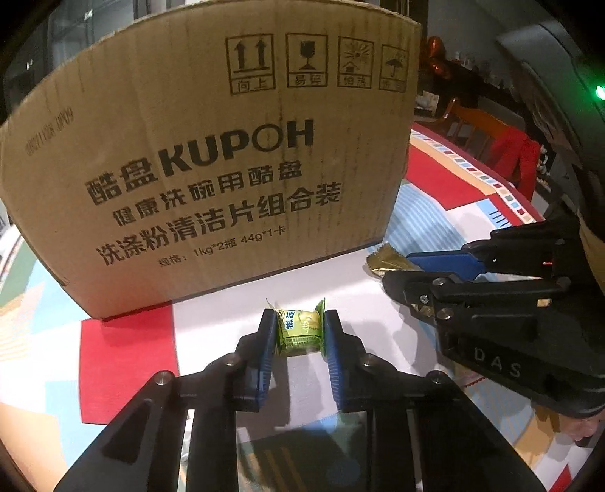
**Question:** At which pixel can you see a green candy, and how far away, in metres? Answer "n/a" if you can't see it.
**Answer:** 301,329, 0.114 metres

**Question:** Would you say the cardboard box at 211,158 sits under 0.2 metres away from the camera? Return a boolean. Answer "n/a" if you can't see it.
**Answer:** true

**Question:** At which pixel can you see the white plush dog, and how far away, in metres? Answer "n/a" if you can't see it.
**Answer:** n/a

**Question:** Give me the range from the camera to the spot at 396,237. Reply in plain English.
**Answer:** The camera is 0.176 metres from the spot at 396,237.

